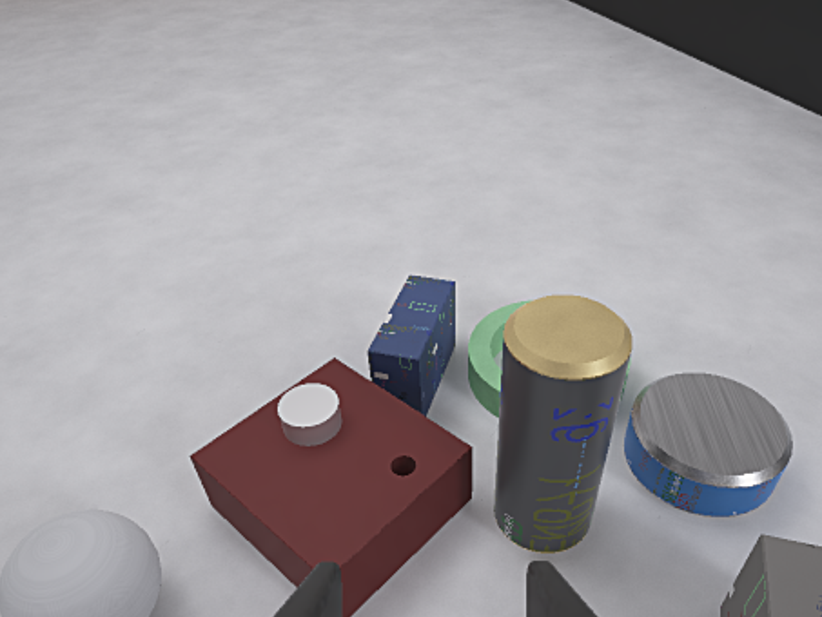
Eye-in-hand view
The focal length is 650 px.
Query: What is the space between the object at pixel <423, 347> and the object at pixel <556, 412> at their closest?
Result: approx. 69mm
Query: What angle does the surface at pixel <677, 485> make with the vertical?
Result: approx. 0 deg
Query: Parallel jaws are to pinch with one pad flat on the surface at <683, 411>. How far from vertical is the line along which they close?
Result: approx. 0 deg
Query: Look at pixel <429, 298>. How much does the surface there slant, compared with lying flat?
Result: approx. 0 deg
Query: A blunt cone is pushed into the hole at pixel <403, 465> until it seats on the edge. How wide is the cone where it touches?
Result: approx. 13mm
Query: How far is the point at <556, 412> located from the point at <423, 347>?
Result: approx. 131mm
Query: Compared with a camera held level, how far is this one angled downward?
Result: approx. 37 deg
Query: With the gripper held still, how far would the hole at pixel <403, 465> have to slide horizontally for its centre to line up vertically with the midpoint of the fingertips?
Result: approx. 146mm
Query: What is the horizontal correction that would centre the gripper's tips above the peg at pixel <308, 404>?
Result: approx. 188mm
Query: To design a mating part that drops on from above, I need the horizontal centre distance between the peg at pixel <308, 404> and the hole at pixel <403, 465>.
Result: approx. 59mm
